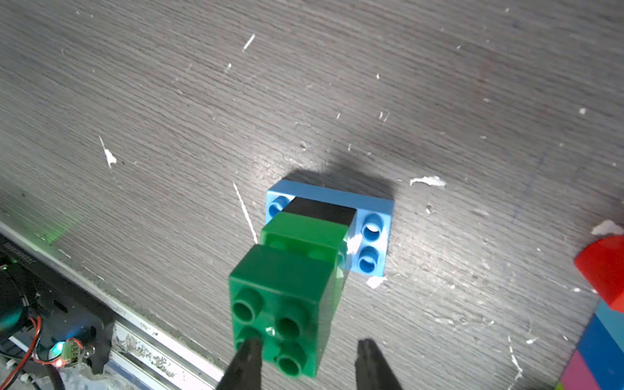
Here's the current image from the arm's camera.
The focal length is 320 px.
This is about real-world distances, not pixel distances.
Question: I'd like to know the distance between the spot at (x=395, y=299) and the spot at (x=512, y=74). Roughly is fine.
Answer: Measured point to point, the spot at (x=395, y=299) and the spot at (x=512, y=74) are 12 cm apart.

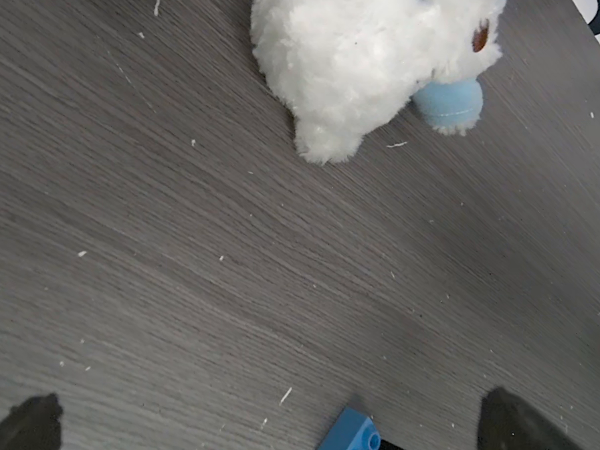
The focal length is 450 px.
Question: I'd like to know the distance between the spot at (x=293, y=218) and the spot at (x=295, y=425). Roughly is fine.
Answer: Measured point to point, the spot at (x=293, y=218) and the spot at (x=295, y=425) are 11 cm apart.

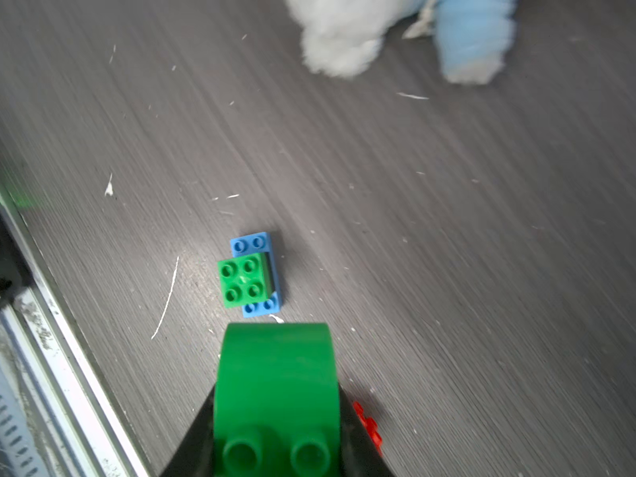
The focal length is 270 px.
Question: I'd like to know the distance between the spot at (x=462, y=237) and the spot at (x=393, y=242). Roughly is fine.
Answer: Measured point to point, the spot at (x=462, y=237) and the spot at (x=393, y=242) are 5 cm apart.

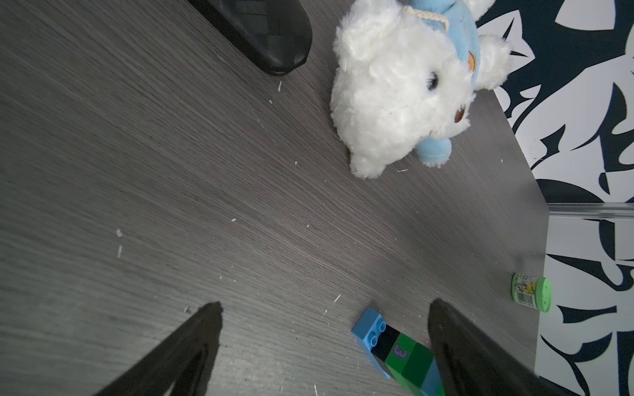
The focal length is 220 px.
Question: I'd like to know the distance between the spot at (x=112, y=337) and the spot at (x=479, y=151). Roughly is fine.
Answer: Measured point to point, the spot at (x=112, y=337) and the spot at (x=479, y=151) are 55 cm apart.

